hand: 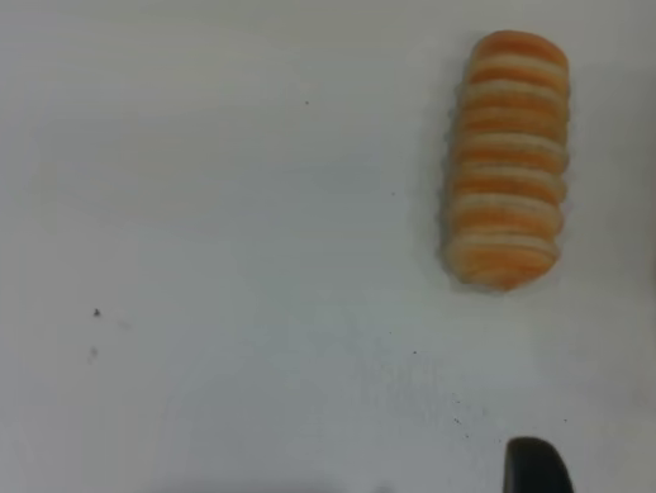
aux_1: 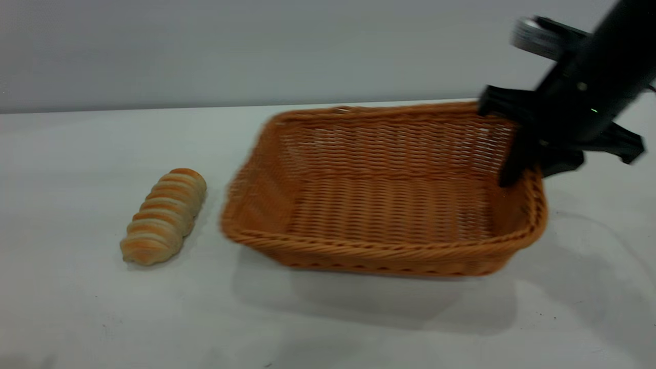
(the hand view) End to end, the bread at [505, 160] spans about 14.6 centimetres.
